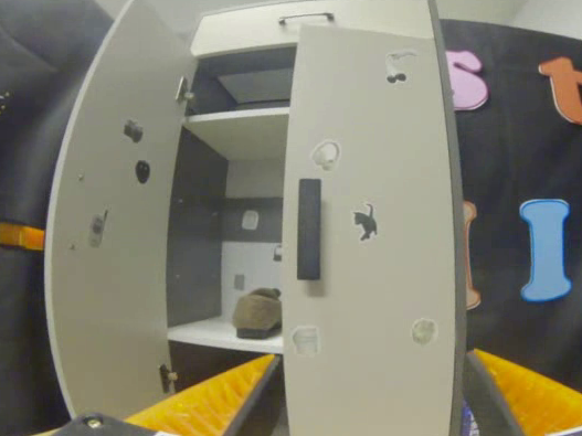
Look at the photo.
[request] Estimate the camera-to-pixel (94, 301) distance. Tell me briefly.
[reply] Approximately 40.1cm.
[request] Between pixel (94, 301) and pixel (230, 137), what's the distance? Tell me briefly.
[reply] 49.1cm
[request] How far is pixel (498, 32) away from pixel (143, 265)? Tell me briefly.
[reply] Estimated: 121.2cm.
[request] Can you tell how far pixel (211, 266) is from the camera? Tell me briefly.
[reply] Depth: 80.8cm.
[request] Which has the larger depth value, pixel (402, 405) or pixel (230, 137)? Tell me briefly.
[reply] I think pixel (230, 137).
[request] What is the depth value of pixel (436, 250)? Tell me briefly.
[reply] 47.0cm from the camera.
